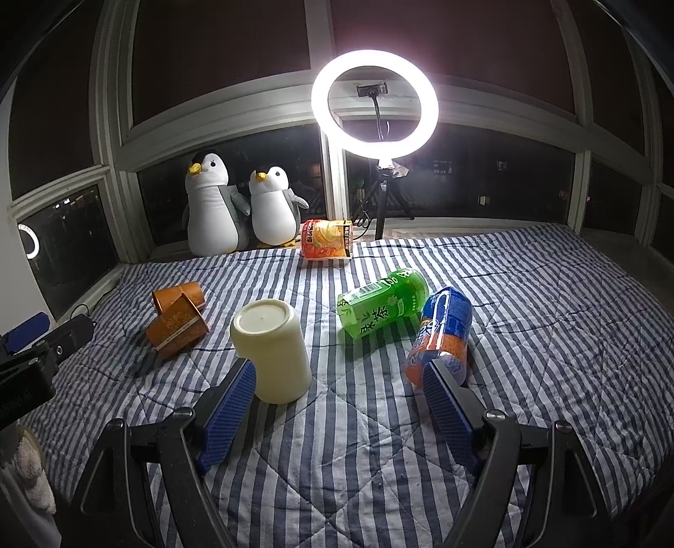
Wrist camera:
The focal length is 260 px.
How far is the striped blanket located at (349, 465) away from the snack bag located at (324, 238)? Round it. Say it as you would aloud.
forty centimetres
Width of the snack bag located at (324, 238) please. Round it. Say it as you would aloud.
ten centimetres
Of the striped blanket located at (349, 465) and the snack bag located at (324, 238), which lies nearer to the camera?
the striped blanket
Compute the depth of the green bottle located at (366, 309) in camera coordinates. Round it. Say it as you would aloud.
thirty-two centimetres
